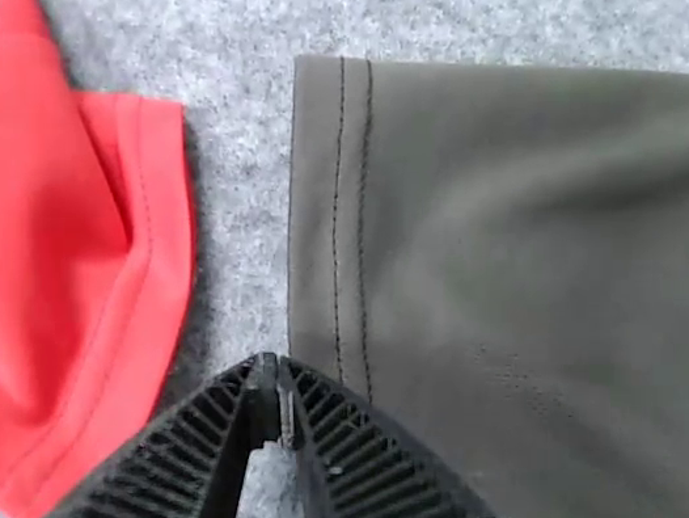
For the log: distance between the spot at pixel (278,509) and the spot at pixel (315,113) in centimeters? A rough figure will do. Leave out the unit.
10
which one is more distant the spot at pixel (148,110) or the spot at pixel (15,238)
spot at pixel (148,110)
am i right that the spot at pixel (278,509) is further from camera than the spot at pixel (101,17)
No.
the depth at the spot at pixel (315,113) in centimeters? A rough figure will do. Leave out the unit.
16
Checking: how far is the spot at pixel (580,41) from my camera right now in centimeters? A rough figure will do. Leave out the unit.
18
